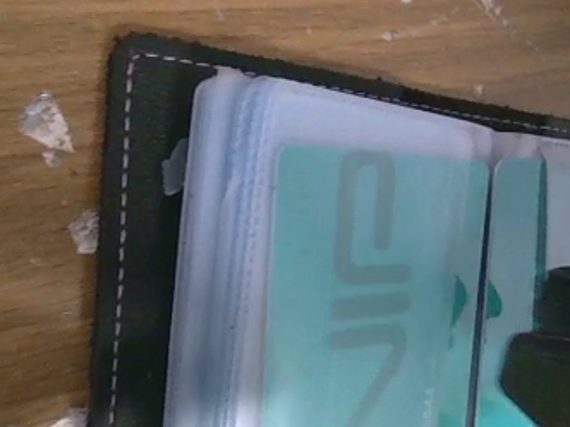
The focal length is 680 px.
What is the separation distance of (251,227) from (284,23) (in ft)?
0.133

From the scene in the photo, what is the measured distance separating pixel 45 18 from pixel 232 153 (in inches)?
1.37

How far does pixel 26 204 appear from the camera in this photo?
0.334 ft

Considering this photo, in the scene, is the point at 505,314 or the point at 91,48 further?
the point at 505,314

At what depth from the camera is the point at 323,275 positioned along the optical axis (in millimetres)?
116

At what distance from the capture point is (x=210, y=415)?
10.8cm

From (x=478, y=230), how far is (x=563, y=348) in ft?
0.105

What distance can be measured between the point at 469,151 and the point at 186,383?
0.072m

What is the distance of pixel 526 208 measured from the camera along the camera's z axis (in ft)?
0.487

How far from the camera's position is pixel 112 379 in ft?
0.353

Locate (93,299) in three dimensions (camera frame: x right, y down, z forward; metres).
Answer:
(-0.031, 0.014, 0.108)

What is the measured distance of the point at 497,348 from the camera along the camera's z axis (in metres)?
0.147

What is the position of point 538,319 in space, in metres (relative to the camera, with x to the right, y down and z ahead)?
(0.057, 0.024, 0.154)

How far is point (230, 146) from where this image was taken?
0.106 meters

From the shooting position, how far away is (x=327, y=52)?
13.0 centimetres

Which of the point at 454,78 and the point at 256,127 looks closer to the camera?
the point at 256,127

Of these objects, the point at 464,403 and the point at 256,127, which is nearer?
the point at 256,127

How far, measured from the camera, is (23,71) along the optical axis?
100mm

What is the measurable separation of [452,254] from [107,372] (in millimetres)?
71

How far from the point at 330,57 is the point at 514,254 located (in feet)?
0.193

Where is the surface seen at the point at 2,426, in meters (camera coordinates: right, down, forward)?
(-0.044, 0.033, 0.102)
